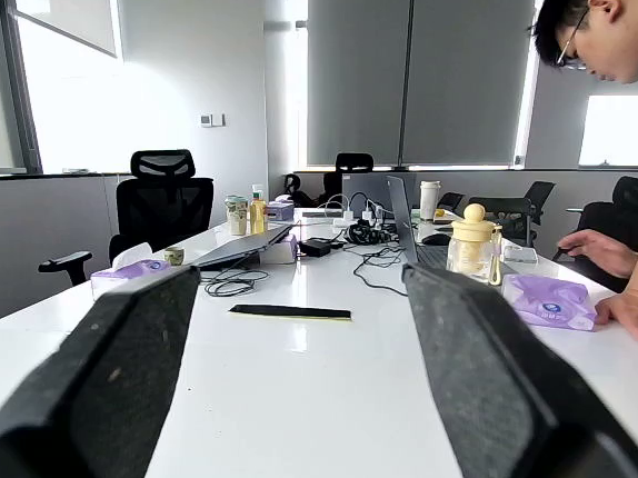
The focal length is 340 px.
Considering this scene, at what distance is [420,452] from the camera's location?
305mm

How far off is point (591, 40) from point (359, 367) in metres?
0.74

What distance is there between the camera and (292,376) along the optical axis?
1.369 feet

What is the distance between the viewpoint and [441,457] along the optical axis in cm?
30.1

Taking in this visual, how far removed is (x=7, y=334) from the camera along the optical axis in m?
0.52

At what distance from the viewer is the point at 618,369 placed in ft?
1.44

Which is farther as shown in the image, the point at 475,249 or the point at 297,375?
the point at 475,249

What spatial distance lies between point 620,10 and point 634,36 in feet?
0.16

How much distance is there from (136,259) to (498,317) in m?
0.73

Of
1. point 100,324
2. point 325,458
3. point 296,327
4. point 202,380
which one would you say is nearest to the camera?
point 100,324

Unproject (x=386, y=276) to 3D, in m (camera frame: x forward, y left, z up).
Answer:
(0.809, -0.161, -0.090)

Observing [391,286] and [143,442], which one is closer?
[143,442]

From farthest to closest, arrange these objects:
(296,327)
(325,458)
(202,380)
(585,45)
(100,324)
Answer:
(585,45) → (296,327) → (202,380) → (325,458) → (100,324)

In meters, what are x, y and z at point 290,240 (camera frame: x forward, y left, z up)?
(0.904, 0.077, -0.005)

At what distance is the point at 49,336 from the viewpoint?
509 mm

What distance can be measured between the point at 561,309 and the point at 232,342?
0.53m

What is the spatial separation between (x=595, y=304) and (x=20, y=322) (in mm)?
1017

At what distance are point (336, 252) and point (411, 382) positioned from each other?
0.64m

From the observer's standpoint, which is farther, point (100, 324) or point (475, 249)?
point (475, 249)

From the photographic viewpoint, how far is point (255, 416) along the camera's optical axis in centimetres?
34.9

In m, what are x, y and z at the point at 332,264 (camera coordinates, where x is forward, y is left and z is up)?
(0.911, -0.037, -0.068)

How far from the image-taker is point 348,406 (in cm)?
36.5

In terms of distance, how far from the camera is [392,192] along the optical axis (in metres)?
0.98
